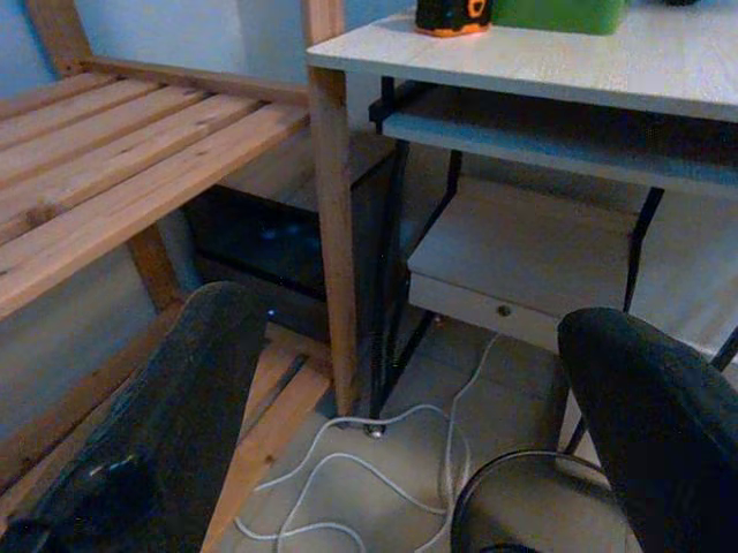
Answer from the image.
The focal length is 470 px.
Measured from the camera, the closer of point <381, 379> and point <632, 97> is point <632, 97>.
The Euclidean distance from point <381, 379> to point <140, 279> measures 50.1 cm.
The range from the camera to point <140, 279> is 90.3 cm.
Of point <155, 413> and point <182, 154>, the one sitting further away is point <182, 154>.
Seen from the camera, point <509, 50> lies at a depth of 42.6 cm.
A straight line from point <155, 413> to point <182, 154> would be 45.4 cm long.
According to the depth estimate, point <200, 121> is 52.2 cm from the camera.
